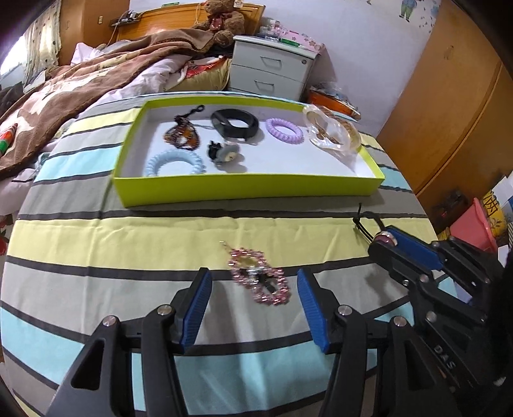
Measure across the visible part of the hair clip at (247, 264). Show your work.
Actual size ≈ 6.5 cm
Opposite edges: (223, 241), (286, 302)
Size in the image = √((286 - 223)² + (302 - 241)²) = 88 px
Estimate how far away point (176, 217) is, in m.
0.149
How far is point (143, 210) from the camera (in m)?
0.145
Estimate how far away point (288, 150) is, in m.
0.225
